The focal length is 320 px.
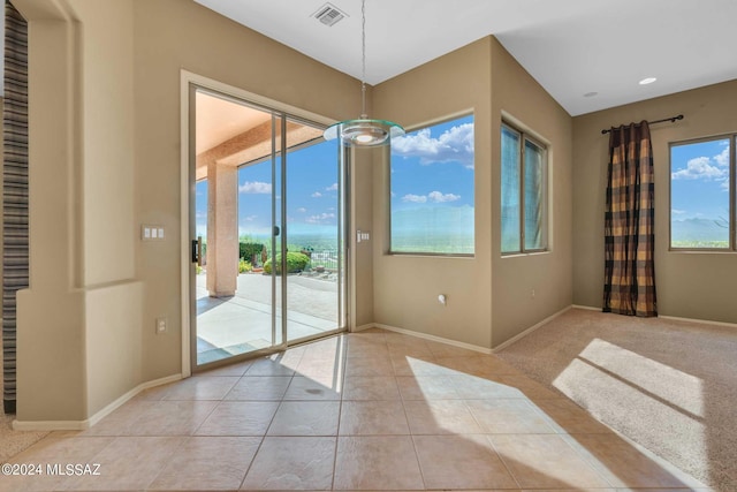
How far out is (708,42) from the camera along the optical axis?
3.22 m

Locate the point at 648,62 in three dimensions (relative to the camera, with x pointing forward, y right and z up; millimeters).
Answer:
(3600, 3128, 2043)

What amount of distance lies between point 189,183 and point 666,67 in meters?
5.19

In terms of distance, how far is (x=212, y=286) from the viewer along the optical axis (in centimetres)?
281

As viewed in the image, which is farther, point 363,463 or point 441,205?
point 441,205

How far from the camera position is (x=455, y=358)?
117 inches

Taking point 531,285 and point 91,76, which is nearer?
point 91,76

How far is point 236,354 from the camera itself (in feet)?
9.59

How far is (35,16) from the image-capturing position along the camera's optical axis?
1.85 metres

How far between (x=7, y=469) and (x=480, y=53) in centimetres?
436

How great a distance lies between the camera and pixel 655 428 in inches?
73.9

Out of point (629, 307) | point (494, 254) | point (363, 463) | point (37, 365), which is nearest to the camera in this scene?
point (363, 463)

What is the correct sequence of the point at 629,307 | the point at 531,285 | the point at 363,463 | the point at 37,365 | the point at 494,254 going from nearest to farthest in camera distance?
1. the point at 363,463
2. the point at 37,365
3. the point at 494,254
4. the point at 531,285
5. the point at 629,307

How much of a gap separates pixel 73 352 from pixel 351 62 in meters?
3.48

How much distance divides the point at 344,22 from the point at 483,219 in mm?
2207

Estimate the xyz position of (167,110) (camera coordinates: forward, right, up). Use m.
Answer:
(2.46, -1.53, 1.04)

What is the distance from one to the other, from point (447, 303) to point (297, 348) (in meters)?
1.63

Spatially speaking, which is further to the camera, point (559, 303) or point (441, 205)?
point (559, 303)

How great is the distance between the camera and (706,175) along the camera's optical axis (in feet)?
13.9

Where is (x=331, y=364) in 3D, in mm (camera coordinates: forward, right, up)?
(2857, -331, -1050)

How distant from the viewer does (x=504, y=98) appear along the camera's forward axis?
10.8ft

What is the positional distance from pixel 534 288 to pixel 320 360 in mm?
2746

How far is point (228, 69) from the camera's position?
281cm
